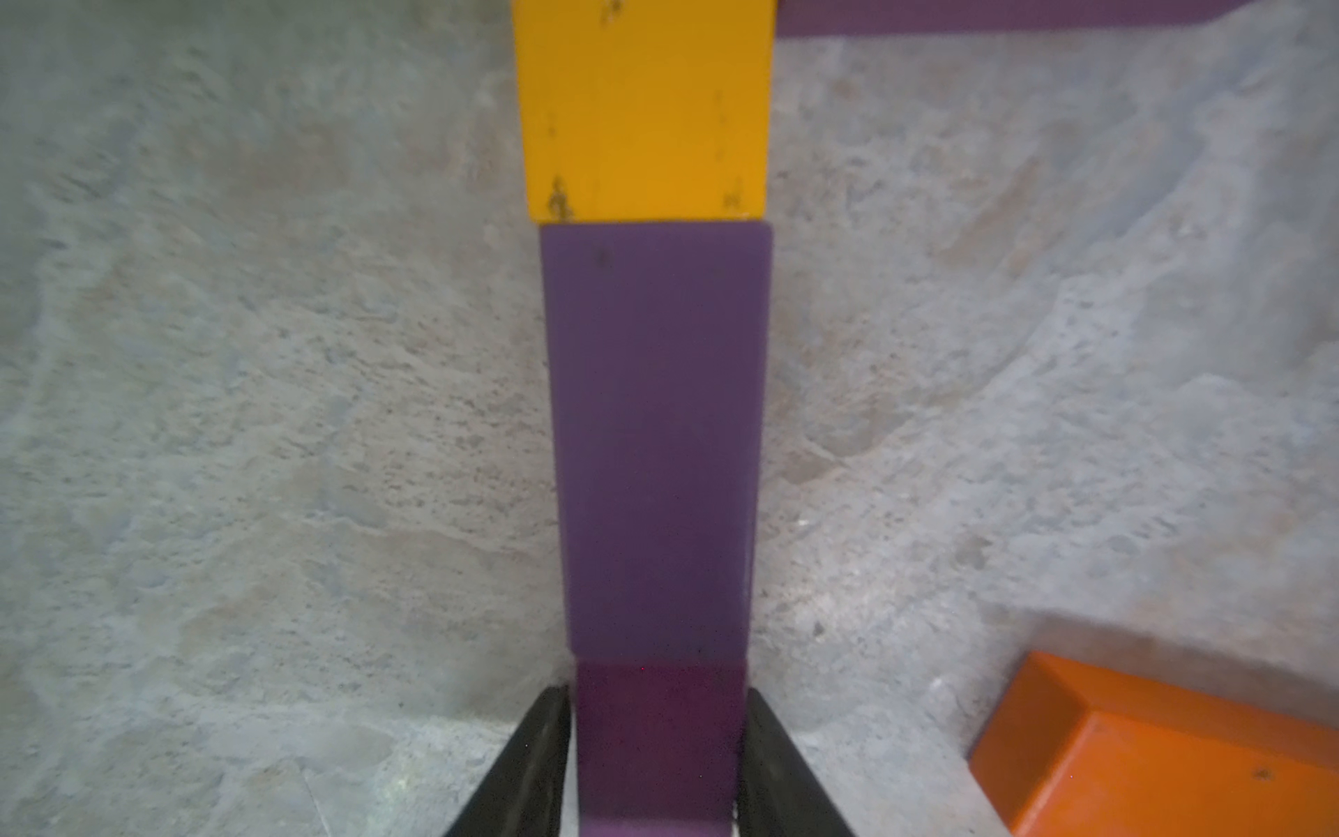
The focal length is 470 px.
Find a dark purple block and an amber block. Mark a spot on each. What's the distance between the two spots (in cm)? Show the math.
Dark purple block: at (657, 716), depth ≈ 7.8 cm
Amber block: at (1104, 751), depth ≈ 7.8 cm
Gap in the image plane ≈ 7.5 cm
Depth gap = 7.8 - 7.8 = 0.0 cm
Total distance = sqrt(gap in the image plane^2 + depth gap^2) = sqrt(7.5^2 + 0.0^2) = 7.5 cm
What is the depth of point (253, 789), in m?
0.102
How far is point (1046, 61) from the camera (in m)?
0.061
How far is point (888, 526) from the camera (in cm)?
8.1
